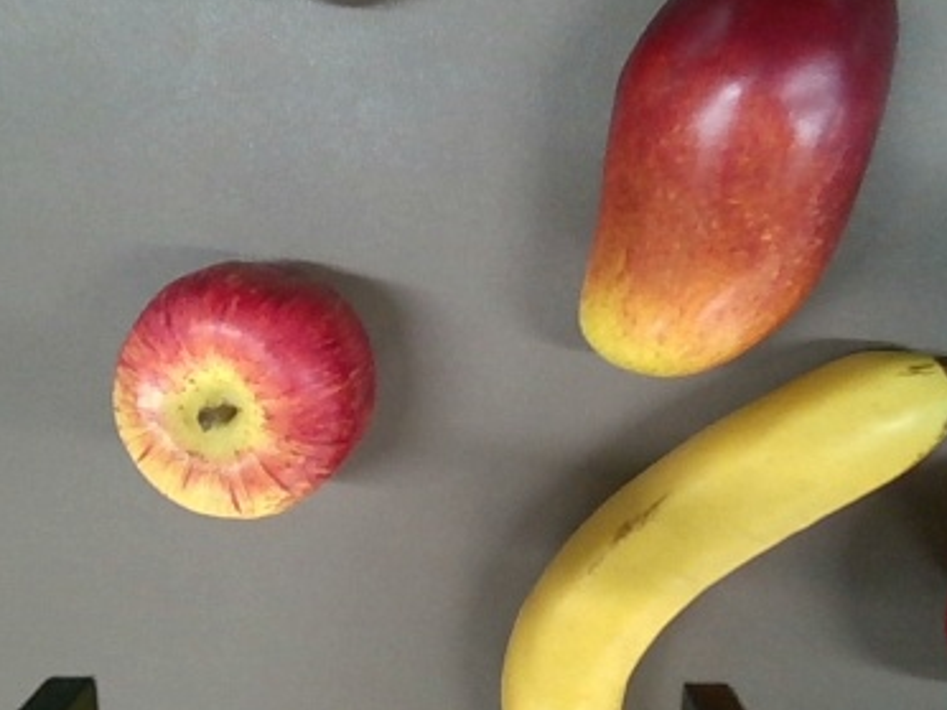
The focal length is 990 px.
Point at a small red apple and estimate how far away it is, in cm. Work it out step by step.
Location: (248, 365)
Endpoints: (149, 480), (338, 291)
Apparent size = √((338 - 149)² + (480 - 291)²) = 267 px
True size ≈ 7.4 cm
Distance from the camera = focal length · true size / apparent size = 990 · 7.4 / 267 = 27.4 cm
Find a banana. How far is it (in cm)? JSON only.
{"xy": [864, 416], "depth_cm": 26.9}
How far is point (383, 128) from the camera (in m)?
0.303
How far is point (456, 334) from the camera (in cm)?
31.6
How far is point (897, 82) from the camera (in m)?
0.280
